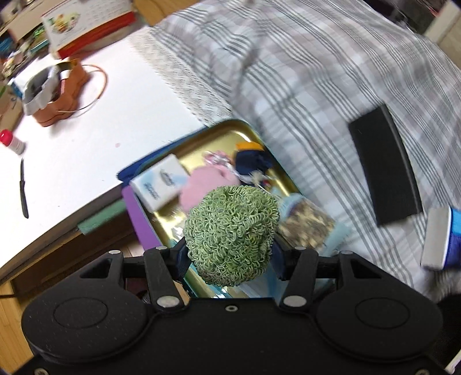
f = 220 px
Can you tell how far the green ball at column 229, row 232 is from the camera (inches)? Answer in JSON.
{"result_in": 4.4}
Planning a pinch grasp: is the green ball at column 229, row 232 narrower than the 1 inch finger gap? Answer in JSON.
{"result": false}
